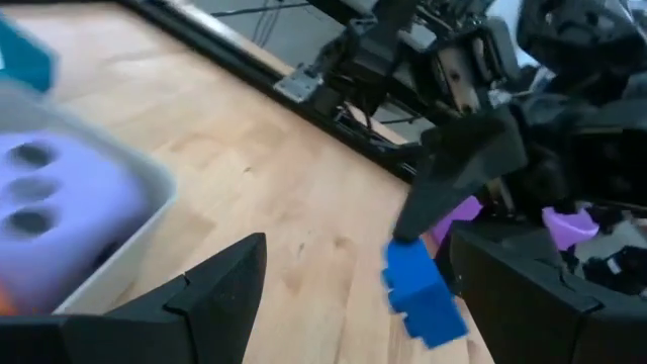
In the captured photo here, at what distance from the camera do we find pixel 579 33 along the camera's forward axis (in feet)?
0.686

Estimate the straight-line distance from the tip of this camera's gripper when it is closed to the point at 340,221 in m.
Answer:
0.279

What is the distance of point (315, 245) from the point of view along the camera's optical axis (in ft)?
1.121

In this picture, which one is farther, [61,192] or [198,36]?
[198,36]

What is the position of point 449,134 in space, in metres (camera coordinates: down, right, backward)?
(-0.028, 0.068, -0.181)

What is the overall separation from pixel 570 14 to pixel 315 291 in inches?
11.13

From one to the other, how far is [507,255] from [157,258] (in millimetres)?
243

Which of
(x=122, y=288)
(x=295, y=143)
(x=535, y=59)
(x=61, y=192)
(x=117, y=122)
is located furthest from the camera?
(x=295, y=143)

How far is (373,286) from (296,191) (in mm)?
138

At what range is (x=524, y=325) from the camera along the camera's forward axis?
0.072m

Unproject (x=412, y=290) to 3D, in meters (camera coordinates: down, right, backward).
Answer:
(0.038, 0.031, -0.119)

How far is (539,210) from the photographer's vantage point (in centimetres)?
19.0

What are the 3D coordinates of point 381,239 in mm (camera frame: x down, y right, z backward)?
(67, 68, -405)

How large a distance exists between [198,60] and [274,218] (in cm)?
31.7

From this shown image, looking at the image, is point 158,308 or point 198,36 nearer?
point 158,308

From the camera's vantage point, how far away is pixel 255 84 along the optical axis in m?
0.522

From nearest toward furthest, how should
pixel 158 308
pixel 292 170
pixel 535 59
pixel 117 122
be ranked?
pixel 158 308, pixel 535 59, pixel 117 122, pixel 292 170

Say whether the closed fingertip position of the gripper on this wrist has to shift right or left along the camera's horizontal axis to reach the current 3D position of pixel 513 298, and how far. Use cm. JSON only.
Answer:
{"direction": "right", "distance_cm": 3.3}

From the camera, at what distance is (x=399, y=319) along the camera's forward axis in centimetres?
32.4

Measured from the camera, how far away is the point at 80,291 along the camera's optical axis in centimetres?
13.2

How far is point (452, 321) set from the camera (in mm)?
116

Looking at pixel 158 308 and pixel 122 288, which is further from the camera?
pixel 122 288

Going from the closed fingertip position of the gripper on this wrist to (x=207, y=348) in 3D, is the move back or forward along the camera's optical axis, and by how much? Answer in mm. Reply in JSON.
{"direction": "back", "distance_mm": 42}

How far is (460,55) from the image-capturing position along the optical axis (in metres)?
0.177

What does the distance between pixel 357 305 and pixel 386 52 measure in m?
0.351

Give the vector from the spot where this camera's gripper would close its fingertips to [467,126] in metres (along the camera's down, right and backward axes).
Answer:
(-0.050, 0.064, -0.061)

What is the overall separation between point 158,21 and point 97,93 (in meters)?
0.232
